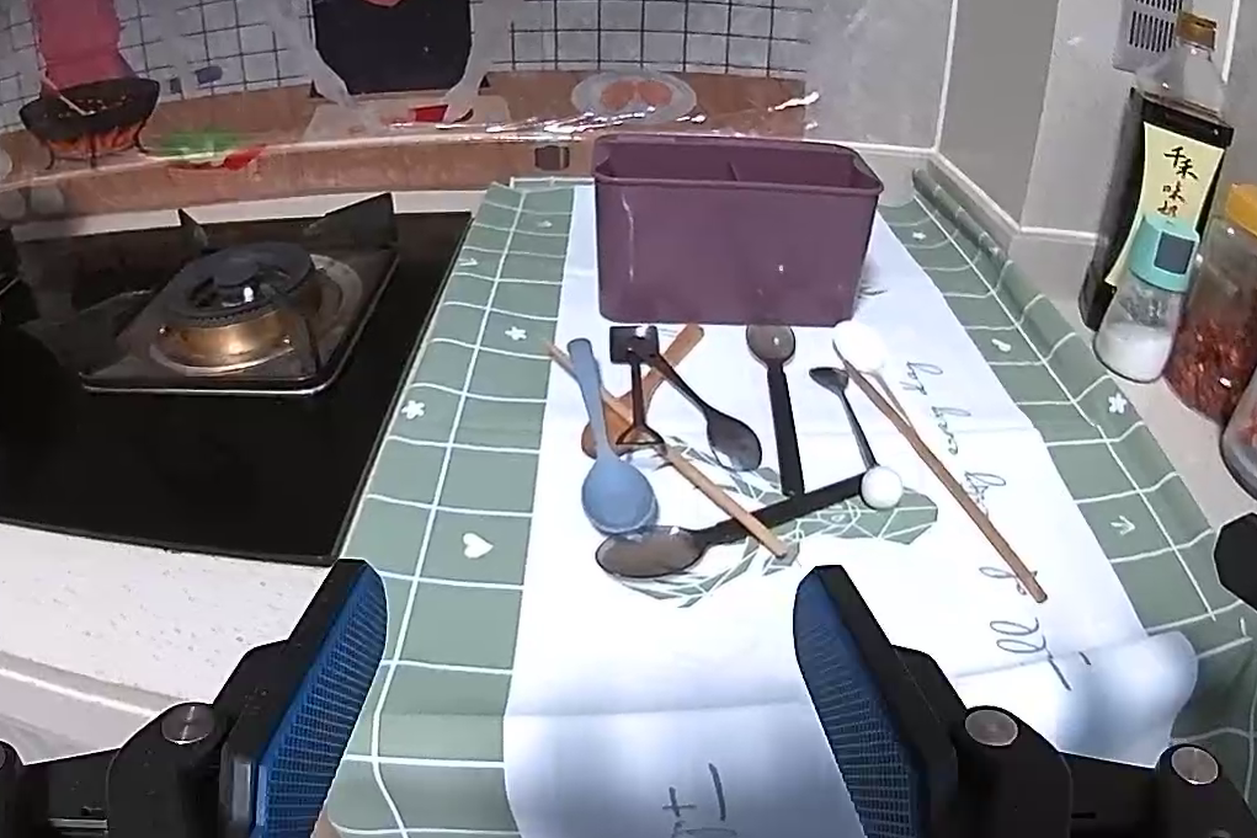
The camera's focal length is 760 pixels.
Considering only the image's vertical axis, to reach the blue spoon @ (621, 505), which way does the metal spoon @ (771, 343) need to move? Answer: down
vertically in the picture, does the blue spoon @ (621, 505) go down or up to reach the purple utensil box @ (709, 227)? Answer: up
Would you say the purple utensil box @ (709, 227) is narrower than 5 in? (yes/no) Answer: no
